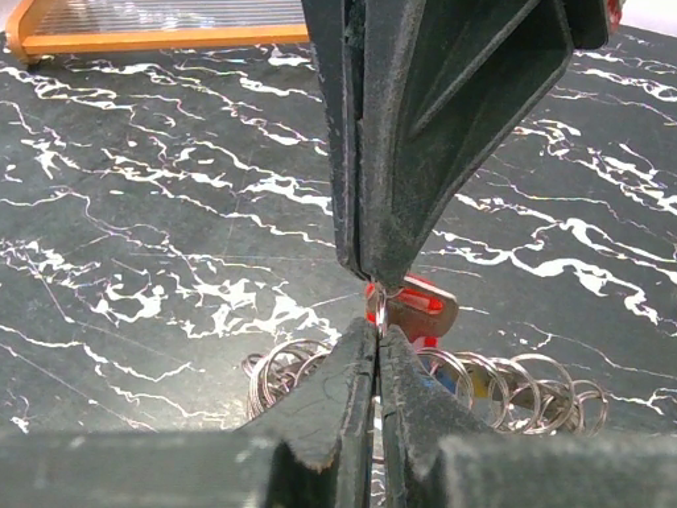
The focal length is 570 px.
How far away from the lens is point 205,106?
50.9 cm

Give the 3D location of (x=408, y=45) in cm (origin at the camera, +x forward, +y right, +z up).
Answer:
(11.4, 1.4, 4.2)

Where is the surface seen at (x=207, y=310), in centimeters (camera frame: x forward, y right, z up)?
(35.6, -7.9, -3.5)

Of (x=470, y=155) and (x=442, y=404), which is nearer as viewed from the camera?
(x=442, y=404)

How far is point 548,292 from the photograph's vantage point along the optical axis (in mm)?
352

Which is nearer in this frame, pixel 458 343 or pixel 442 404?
pixel 442 404

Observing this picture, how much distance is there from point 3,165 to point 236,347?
267mm

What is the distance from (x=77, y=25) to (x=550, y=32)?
56.4 cm

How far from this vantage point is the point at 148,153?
0.465 m

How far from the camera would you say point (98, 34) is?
0.572 metres

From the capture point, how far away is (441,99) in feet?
0.418

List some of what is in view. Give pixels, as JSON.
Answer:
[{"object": "keyring", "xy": [531, 388]}]

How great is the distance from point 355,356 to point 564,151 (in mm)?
394

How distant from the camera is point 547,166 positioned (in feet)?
1.427

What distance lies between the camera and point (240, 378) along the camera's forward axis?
0.322 metres

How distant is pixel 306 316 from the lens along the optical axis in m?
0.348

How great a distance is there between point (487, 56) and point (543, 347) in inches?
9.24

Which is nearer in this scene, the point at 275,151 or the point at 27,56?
the point at 275,151
